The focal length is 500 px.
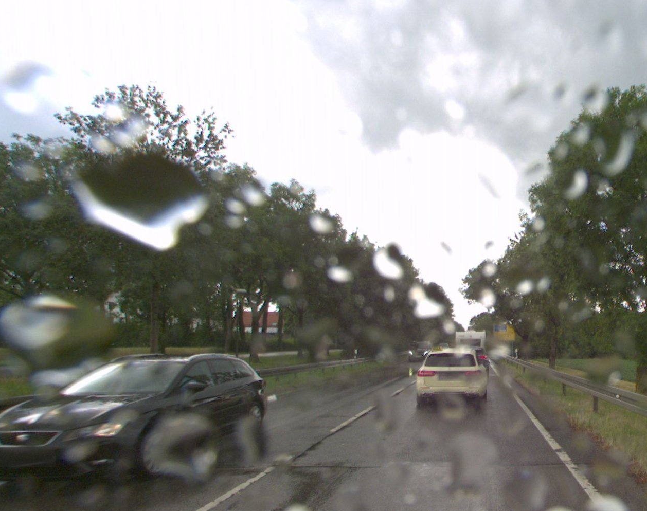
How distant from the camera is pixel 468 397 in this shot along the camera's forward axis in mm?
11277

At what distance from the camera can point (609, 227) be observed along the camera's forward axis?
11.6 m

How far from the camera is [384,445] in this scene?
735 cm

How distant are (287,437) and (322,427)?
3.70ft

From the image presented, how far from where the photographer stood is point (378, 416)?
10648 mm

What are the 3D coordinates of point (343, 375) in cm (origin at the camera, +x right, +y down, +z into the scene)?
(107, 611, 2632)

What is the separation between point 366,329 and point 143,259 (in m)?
24.4

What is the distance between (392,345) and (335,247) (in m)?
23.5

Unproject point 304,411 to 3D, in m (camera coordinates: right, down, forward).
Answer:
(-0.41, 3.52, 11.63)

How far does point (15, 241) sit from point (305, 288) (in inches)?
811

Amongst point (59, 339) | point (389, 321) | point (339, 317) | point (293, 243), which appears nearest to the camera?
point (293, 243)

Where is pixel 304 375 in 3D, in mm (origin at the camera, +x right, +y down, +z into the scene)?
(-890, 5851, 25414)

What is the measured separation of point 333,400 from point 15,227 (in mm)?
22680

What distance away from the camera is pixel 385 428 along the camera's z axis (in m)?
9.00

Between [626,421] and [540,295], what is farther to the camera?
[540,295]

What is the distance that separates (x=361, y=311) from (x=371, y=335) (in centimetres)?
258

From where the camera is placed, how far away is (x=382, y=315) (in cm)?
4849

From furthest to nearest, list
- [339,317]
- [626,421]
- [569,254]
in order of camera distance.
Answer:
[339,317], [569,254], [626,421]

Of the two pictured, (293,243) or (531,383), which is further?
(293,243)

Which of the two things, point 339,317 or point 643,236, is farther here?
point 339,317

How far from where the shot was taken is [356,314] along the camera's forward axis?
4432cm

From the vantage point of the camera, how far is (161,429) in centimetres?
685

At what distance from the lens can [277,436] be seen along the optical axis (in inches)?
346
